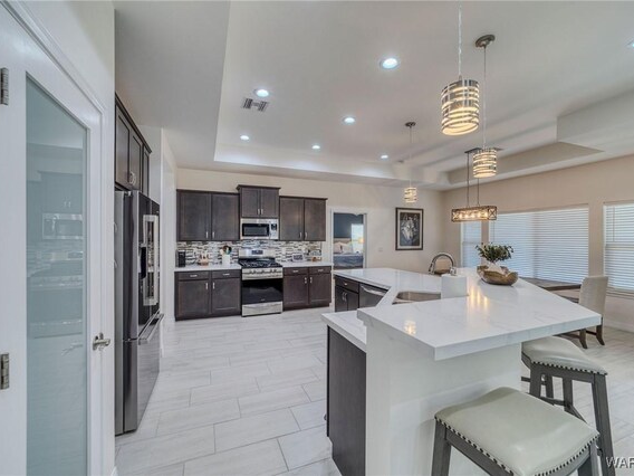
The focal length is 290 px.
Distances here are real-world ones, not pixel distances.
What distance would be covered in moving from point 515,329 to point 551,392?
1760 millimetres

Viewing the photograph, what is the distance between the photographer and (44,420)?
1056mm

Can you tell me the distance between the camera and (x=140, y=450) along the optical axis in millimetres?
1940

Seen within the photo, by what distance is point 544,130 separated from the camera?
424 cm

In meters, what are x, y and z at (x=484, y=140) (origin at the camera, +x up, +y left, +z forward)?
(1.51, -2.59, 4.49)

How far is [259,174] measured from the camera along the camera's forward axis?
230 inches

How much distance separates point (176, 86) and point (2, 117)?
6.20 feet

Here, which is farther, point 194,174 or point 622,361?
point 194,174

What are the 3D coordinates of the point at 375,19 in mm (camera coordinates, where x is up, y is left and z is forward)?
(1550, -413, 2047)

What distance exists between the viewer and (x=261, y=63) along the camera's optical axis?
8.41 feet

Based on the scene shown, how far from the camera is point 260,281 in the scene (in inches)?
209

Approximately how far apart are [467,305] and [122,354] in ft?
7.49

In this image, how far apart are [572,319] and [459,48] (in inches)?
78.0

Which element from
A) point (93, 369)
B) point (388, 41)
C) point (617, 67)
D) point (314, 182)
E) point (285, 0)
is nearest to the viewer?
point (93, 369)

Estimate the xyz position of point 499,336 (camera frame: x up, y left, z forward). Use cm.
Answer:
(-35, -65, 104)

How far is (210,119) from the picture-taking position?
3100mm

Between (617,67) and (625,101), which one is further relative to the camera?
(625,101)

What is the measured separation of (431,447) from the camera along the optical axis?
1368 mm

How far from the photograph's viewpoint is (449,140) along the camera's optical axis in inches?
183

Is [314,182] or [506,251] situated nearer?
[506,251]

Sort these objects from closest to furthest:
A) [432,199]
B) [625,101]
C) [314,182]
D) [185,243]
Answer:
[625,101] → [185,243] → [314,182] → [432,199]

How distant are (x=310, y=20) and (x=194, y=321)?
14.9ft

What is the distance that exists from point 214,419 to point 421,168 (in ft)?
20.0
